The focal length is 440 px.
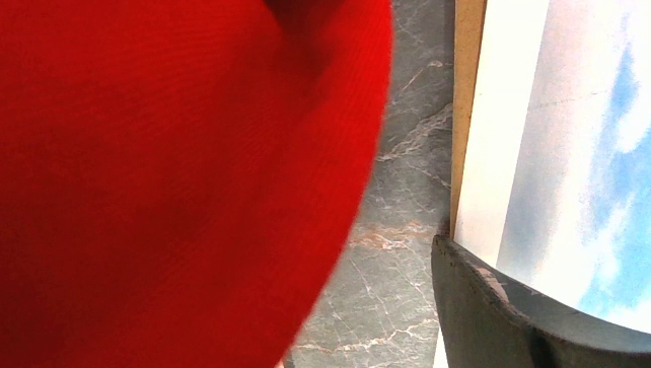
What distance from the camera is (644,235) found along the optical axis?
0.372 feet

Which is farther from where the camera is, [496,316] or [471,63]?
[471,63]

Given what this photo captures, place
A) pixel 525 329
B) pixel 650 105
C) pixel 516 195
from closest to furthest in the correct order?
pixel 525 329, pixel 650 105, pixel 516 195

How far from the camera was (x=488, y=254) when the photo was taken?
0.457 feet

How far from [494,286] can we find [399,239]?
62mm

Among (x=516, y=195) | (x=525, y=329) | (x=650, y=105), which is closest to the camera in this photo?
(x=525, y=329)

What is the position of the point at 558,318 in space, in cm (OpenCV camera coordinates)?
(4.2, 2.4, 7.7)

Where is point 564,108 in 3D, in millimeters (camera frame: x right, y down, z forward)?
(63, -20, 113)

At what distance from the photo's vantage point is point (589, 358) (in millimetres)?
52

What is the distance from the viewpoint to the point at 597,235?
12.0 cm

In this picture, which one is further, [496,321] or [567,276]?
[567,276]

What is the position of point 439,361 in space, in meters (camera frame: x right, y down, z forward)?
(0.045, 0.070, 0.168)

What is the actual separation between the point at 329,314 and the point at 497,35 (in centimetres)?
13.0

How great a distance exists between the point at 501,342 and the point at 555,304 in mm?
15

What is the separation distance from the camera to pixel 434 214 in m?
0.145

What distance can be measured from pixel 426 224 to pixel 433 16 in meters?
0.066

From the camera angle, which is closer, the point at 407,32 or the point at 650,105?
the point at 650,105

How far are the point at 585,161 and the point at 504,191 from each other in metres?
0.023

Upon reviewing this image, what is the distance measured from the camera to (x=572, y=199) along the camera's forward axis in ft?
0.392

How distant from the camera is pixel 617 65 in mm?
103

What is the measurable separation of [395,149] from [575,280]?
0.068m

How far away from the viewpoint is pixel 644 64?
0.100 meters

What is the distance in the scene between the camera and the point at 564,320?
76mm
